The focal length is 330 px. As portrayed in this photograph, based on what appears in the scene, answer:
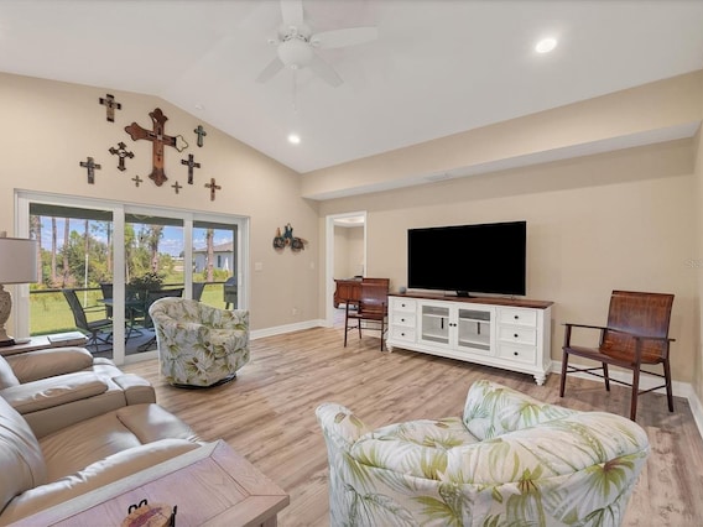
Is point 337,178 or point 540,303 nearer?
point 540,303

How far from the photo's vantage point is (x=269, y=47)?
3040mm

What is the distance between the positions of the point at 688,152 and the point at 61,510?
485cm

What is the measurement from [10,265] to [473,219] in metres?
4.61

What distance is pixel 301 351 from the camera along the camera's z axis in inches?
178

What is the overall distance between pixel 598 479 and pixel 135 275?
469cm

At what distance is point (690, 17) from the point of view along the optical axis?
95.1 inches

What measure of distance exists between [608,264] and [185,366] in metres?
4.41

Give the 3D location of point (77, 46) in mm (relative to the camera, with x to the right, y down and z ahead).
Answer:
(-2453, -1938, 2804)

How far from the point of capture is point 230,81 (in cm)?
359

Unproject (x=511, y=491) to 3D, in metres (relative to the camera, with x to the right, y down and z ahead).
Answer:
(0.34, 0.48, 0.72)

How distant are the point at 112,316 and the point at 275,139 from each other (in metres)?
3.18

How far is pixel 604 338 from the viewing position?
10.7 feet

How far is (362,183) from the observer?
500 centimetres

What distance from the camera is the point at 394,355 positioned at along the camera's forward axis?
14.7 feet

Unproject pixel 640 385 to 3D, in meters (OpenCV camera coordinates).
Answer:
(2.81, 1.19, 3.39)

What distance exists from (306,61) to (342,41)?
317 millimetres

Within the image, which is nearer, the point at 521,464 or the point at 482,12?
the point at 521,464

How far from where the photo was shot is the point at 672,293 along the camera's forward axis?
3.31 metres

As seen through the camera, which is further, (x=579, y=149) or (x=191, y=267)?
(x=191, y=267)

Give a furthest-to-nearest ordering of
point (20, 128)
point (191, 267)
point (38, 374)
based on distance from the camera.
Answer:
point (191, 267), point (20, 128), point (38, 374)

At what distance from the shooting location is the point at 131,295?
4.05 m

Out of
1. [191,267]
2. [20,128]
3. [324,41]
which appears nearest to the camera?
[324,41]
